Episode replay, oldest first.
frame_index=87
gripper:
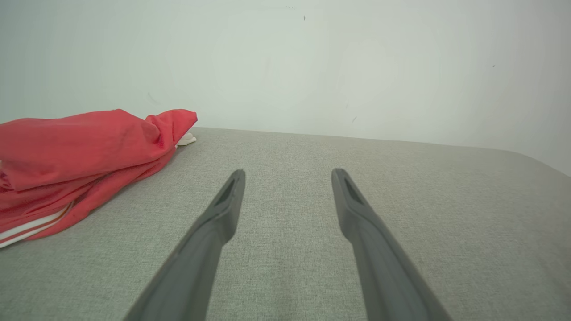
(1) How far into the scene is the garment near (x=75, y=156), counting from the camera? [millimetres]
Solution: 213 millimetres.
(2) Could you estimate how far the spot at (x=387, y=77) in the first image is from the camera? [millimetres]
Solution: 599 millimetres.
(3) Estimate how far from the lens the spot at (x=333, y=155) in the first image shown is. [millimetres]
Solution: 388 millimetres.
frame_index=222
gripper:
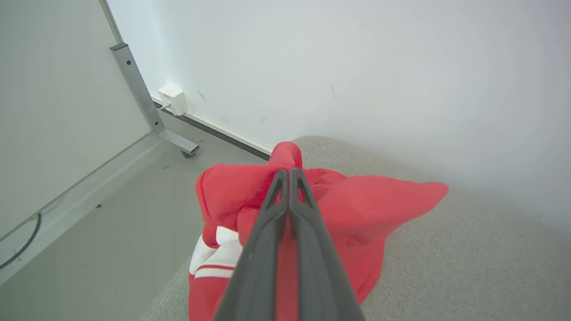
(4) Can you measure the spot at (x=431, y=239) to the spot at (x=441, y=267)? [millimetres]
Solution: 40 millimetres.
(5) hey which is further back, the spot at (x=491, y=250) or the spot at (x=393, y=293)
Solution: The spot at (x=491, y=250).
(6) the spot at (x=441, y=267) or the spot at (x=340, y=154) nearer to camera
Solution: The spot at (x=441, y=267).
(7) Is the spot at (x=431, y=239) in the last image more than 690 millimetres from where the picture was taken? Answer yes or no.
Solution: No.
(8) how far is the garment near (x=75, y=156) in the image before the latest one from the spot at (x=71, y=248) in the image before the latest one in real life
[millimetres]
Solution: 92 millimetres.
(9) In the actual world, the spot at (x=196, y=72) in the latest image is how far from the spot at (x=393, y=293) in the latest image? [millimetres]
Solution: 703 millimetres.
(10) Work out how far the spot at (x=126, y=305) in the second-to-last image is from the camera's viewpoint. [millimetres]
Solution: 169 millimetres.
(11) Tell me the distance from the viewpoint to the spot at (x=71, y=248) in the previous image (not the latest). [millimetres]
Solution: 201 millimetres.
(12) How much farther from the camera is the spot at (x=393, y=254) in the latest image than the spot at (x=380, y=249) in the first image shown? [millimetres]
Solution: 216 millimetres.
